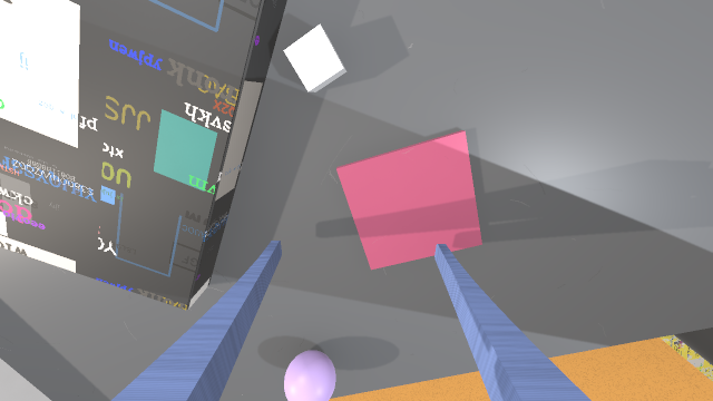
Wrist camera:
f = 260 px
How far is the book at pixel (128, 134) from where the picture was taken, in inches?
~5.1 in
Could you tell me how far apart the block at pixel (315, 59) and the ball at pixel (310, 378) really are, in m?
~0.205 m
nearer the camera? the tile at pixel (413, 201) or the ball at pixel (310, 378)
the tile
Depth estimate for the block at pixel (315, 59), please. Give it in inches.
~4.6 in
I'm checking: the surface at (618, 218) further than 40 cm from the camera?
no
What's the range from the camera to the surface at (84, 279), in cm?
~19.9 cm
